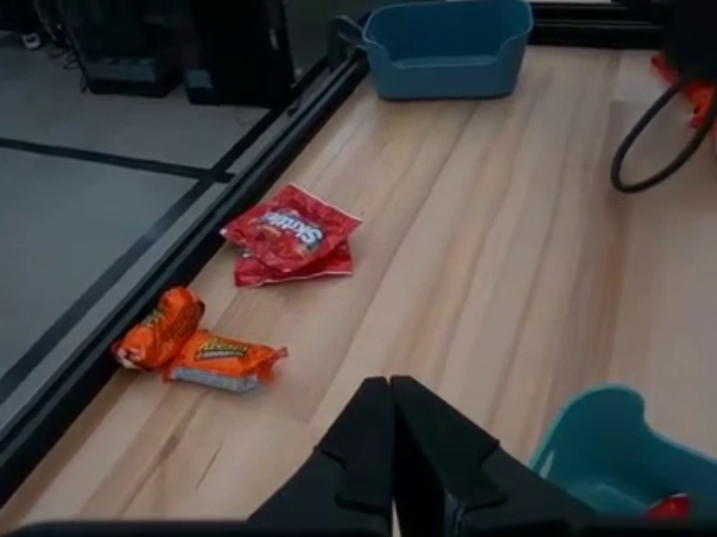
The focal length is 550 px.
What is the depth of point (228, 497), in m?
0.273
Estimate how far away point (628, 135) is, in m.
0.426
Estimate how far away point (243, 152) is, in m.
2.224
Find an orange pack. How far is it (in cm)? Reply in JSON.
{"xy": [223, 363], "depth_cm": 30.8}
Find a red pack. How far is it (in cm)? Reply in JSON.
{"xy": [291, 228], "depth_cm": 38.2}
